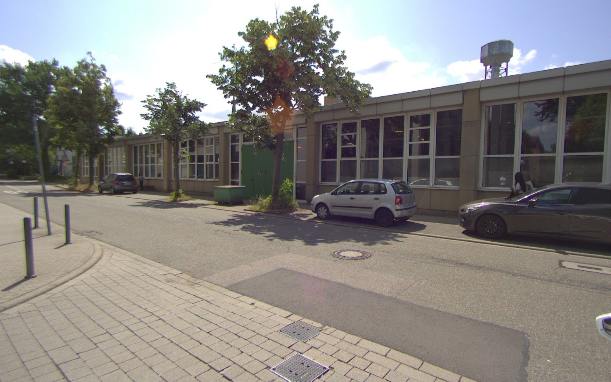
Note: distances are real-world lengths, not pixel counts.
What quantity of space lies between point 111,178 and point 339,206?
20.5 metres

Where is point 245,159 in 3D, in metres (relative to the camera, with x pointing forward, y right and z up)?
(20.30, -4.02, 2.14)

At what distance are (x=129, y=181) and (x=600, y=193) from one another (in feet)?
88.4

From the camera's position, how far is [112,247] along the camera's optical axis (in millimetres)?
6700

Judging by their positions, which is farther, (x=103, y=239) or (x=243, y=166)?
(x=243, y=166)

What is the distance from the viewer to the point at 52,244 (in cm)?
641

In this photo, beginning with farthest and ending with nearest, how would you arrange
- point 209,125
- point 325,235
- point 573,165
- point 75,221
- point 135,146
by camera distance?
point 135,146, point 209,125, point 573,165, point 75,221, point 325,235

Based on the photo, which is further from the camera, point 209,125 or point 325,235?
point 209,125

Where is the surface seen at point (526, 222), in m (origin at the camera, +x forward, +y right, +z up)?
(7.72, 5.39, -0.69)

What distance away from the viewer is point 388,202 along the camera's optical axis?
983 cm

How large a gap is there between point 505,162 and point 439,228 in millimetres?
4365

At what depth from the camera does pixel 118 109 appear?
28394 millimetres

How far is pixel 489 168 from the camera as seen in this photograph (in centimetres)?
1256

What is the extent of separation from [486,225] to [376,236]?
9.46 ft

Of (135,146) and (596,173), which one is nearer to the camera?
(596,173)

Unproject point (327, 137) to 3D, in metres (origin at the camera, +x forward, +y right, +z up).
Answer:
(38.00, 2.37, 6.49)

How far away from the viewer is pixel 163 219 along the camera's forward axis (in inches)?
414

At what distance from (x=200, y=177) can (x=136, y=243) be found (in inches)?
669

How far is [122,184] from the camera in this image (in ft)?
78.6

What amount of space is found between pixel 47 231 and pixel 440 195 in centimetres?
1292

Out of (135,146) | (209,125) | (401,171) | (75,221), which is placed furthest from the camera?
(135,146)

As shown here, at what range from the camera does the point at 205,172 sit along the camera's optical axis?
77.5ft

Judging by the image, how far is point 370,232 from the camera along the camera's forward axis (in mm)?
8855
